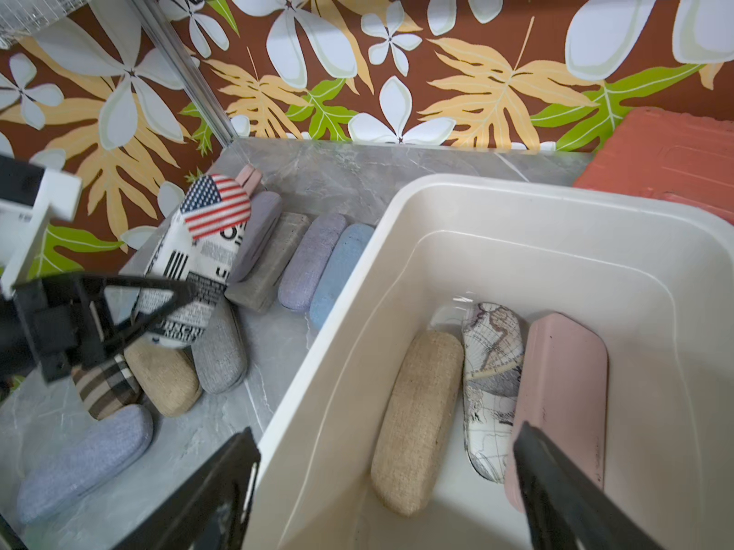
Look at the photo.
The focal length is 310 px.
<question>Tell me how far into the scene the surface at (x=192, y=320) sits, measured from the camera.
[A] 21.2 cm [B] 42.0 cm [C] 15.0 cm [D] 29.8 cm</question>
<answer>D</answer>
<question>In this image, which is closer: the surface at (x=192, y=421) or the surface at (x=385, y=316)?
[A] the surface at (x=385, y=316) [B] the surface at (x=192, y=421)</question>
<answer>A</answer>
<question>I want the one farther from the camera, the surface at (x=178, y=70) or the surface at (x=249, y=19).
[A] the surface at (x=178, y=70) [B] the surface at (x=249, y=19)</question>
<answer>A</answer>
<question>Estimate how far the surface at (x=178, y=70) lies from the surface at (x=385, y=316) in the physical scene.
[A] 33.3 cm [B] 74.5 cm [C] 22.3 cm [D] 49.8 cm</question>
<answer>B</answer>
